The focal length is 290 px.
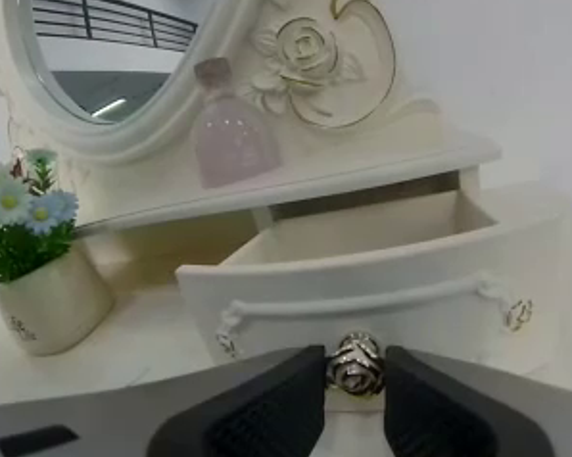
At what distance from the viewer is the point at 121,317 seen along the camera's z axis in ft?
0.923

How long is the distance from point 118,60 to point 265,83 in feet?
0.745

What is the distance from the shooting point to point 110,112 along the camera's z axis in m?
0.372

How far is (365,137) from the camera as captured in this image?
0.270 meters

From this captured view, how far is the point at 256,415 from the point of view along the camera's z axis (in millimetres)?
74

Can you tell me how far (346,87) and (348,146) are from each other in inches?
2.27

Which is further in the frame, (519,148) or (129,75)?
(129,75)

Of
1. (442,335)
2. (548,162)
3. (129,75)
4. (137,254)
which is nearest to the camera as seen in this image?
(442,335)

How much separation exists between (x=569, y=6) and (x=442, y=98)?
18.3 centimetres

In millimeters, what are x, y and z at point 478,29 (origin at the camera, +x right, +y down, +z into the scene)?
(172, -190, 198)

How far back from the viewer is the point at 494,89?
0.709 feet

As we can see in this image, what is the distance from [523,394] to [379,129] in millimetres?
253

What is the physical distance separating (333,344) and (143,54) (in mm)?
401

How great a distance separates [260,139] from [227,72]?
0.220ft

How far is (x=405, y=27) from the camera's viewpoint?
21.7cm

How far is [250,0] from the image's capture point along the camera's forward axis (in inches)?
9.53

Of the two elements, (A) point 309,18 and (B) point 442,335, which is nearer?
(B) point 442,335

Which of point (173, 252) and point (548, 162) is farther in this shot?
point (173, 252)

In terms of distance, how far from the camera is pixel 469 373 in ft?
0.239

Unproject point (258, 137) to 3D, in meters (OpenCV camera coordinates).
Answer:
(-0.024, -0.074, 0.237)

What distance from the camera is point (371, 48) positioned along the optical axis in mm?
231

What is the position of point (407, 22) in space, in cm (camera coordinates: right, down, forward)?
(10.3, -19.1, 21.4)

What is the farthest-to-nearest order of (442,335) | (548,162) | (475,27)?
(548,162) → (475,27) → (442,335)
